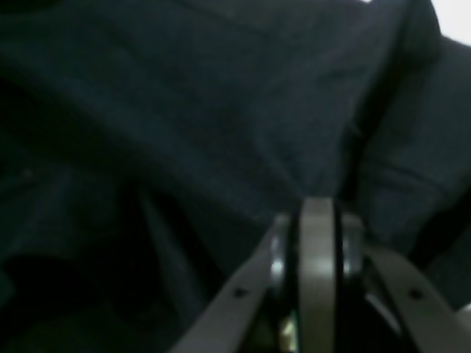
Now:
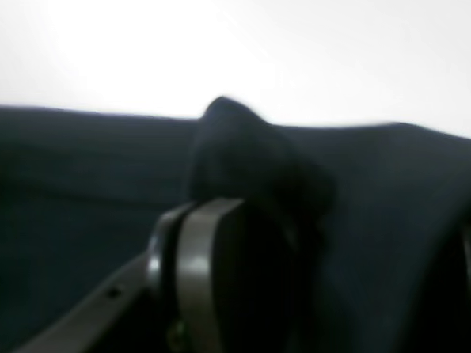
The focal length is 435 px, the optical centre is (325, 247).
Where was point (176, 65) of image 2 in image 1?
out of view
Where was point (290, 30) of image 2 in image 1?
out of view
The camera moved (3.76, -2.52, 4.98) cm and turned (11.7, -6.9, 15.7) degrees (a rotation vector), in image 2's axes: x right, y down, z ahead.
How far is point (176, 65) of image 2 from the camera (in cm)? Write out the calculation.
Same point in image 1: out of view, so can't triangulate
Depth ≈ 17.9 cm
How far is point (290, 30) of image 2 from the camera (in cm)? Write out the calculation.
Same point in image 1: out of view, so can't triangulate
Depth ≈ 16.9 cm
